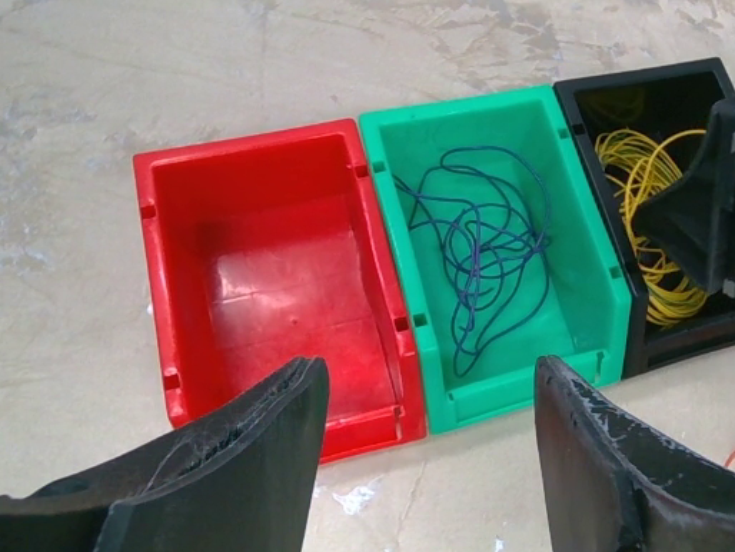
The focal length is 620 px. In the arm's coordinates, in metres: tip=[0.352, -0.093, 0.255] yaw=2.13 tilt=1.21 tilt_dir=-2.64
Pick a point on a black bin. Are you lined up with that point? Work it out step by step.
Black bin: at (655, 102)
Going straight down, the gripper lands at: (389, 446)
Offset right in the picture ≈ 0.170 m
Offset up in the picture ≈ 0.228 m
Picture right, in the arm's axes = (cos(yaw), sin(yaw)) = (cos(2.13), sin(2.13)) = (-0.531, 0.848)
Picture up, in the arm's axes = (-sin(yaw), cos(yaw)) = (-0.848, -0.531)
Move = offset right × picture right + offset up × picture up = 0.170 × (-0.531, 0.848) + 0.228 × (-0.848, -0.531) = (-0.284, 0.023) m
New position = tip + move = (0.352, -0.093) + (-0.284, 0.023) = (0.068, -0.070) m
Length of the move = √((-0.284)² + 0.023²) = 0.285 m
Lined up (within 0.02 m)? 0.285 ≥ 0.02, so no
